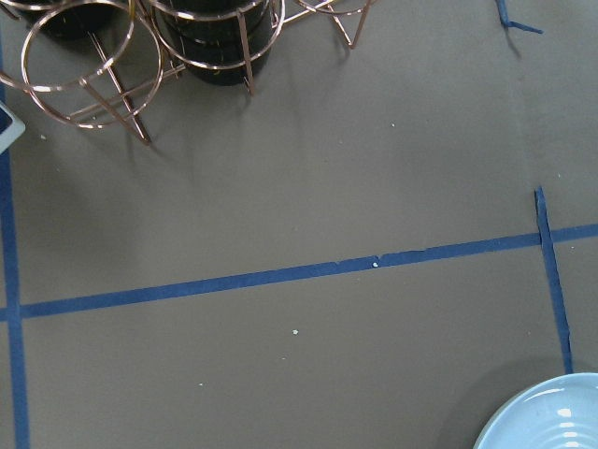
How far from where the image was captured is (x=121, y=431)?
1.008ft

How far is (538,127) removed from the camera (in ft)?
1.16

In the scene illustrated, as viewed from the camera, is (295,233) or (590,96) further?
(590,96)

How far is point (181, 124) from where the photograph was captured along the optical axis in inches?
13.11

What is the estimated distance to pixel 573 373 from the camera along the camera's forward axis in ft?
1.07

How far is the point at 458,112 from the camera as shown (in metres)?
0.35

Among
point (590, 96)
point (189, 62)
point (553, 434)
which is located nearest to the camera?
point (189, 62)

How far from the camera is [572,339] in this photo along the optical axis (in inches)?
13.28

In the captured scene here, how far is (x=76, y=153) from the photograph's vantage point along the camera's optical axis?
326mm

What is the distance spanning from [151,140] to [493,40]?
0.29 meters

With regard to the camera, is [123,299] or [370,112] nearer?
[123,299]

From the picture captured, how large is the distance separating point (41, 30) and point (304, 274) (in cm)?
27.1

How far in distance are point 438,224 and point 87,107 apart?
0.28 m

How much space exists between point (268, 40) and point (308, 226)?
0.464 feet

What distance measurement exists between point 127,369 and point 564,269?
342 millimetres

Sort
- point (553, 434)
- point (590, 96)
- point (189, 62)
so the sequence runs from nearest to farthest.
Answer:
point (189, 62), point (553, 434), point (590, 96)

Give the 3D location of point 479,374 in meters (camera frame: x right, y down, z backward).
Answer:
(0.137, 0.113, -0.329)

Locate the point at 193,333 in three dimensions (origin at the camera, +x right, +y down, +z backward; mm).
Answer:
(-77, 78, -318)

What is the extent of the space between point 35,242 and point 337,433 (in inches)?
10.29

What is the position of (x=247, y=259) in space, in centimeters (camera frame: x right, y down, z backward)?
(-3.9, 2.5, -32.6)

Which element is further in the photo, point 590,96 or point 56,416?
point 590,96

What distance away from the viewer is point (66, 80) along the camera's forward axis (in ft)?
1.08

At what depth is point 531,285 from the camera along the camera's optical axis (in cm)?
34.0
